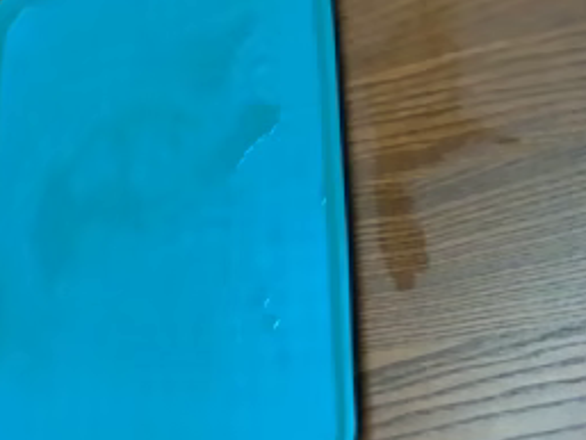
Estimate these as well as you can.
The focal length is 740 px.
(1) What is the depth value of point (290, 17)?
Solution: Estimated at 18.6 in.
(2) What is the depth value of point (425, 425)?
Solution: Estimated at 13.9 in.
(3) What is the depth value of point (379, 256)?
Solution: Estimated at 15.5 in.
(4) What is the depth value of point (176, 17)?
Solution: Estimated at 20.4 in.
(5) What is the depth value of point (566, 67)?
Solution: Estimated at 15.2 in.
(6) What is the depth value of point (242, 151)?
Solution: Estimated at 17.9 in.
